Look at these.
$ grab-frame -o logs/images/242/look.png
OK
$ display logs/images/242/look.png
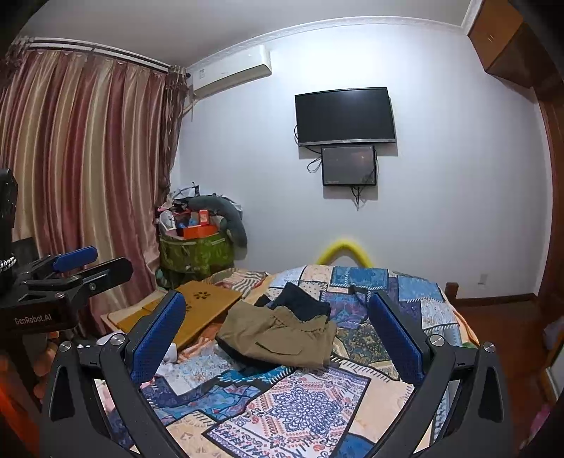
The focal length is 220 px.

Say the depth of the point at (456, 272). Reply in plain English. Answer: Its depth is about 1.27 m.
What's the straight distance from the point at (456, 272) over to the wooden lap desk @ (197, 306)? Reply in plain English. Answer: Approximately 1.80 m.
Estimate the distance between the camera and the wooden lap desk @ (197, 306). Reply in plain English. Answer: Close to 0.85 m.
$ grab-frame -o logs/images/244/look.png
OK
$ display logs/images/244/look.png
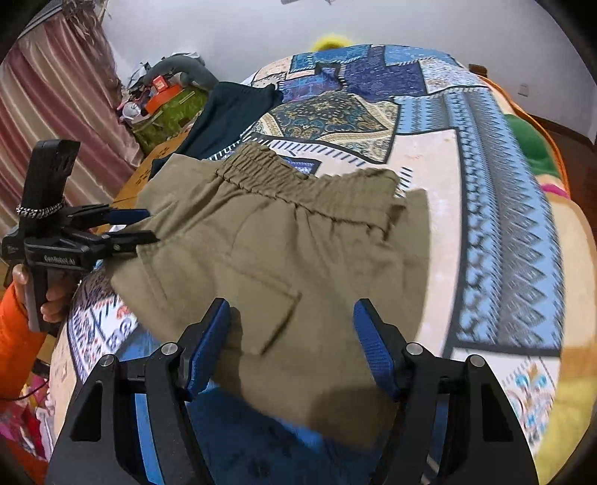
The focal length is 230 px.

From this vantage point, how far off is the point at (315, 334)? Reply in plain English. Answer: 0.11 m, roughly.
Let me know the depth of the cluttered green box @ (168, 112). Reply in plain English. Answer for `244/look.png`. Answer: Its depth is about 1.17 m.
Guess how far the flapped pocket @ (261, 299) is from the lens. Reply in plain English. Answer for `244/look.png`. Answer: Maybe 0.12 m.
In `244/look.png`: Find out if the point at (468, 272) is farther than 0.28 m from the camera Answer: Nope
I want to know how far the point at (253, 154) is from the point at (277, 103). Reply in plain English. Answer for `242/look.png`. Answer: Around 0.50 m.
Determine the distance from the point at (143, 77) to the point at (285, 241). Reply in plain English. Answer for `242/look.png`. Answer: About 2.17 m apart.
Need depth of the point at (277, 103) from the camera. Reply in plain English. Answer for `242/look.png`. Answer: Looks like 1.59 m.
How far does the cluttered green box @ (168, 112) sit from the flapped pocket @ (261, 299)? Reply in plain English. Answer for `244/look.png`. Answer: ~1.61 m
